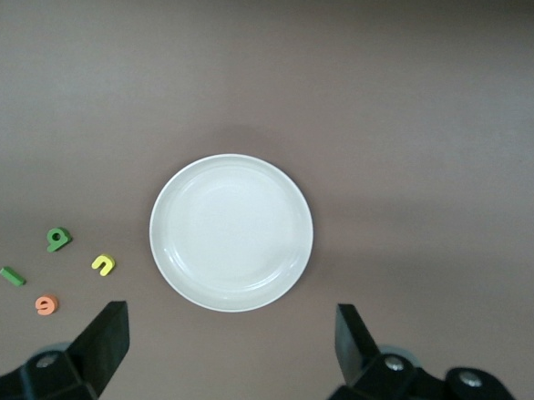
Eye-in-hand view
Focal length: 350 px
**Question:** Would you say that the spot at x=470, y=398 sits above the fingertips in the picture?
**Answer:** no

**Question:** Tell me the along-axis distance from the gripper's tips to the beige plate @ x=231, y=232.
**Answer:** 28.4 cm

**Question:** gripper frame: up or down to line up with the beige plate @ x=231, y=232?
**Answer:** down

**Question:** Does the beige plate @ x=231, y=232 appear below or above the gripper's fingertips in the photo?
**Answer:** above

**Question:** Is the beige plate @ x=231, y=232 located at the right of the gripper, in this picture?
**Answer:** no

